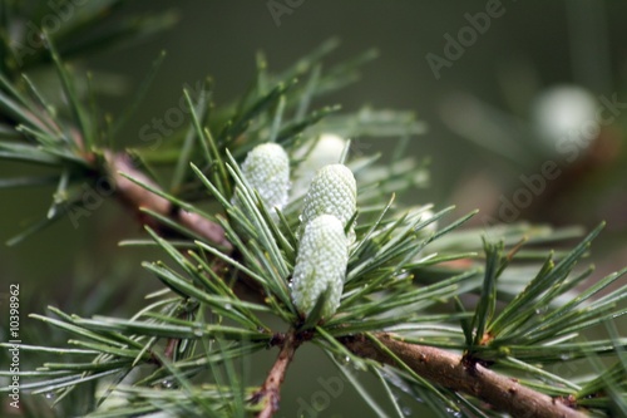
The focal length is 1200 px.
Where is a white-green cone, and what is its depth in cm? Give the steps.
Pixel: (320, 265)
Endpoints: (307, 315), (329, 215)
Size in the image = sqrt((329 - 307)^2 + (315 - 215)^2) = 102 px
True size: about 2.1 cm
Depth = focal length * true size / size in the image = 1200 * 2.1 / 102 = 24.7 cm
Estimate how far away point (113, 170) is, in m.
0.32
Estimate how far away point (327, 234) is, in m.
0.25
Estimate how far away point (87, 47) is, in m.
0.36
